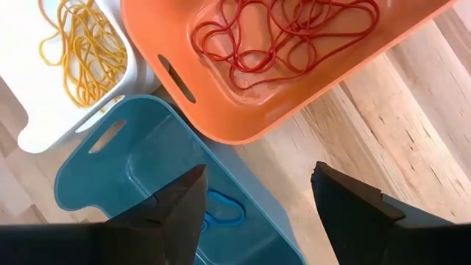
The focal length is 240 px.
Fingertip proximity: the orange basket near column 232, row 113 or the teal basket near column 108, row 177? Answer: orange basket
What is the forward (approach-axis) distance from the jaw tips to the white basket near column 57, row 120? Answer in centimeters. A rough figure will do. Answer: 14
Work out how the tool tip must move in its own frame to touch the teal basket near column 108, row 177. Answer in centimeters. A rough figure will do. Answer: left: 15, then down: 8, then forward: 13
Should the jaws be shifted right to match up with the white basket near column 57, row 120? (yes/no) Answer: no
